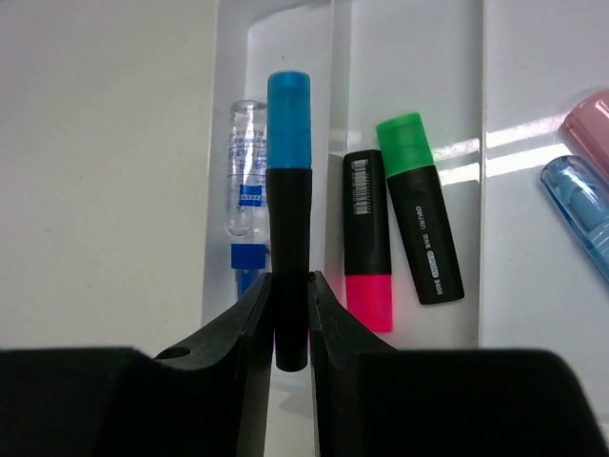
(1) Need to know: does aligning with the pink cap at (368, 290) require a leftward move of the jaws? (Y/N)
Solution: N
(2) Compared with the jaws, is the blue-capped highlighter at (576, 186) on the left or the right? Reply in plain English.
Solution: The blue-capped highlighter at (576, 186) is positioned to the gripper's right.
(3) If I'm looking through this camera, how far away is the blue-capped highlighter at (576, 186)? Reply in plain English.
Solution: The blue-capped highlighter at (576, 186) sits 179 millimeters from the camera.
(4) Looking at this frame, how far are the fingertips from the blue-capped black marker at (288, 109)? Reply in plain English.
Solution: The blue-capped black marker at (288, 109) lies roughly 64 millimeters from the fingertips.
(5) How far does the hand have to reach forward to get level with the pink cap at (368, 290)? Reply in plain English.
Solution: The axial distance from the jaws to the pink cap at (368, 290) is 27 millimeters.
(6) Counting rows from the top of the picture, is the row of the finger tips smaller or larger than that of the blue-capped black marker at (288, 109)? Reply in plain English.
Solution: The row number is larger for the finger tips.
